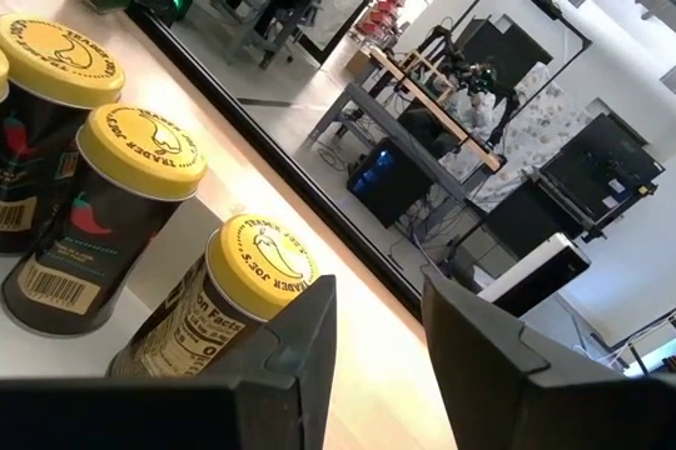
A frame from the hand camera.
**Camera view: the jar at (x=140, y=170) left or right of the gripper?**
left

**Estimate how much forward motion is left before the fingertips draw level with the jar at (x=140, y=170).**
About 2.2 in, forward only.

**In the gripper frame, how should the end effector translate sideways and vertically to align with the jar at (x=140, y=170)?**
You'd move 3.5 in left and 0.8 in up.

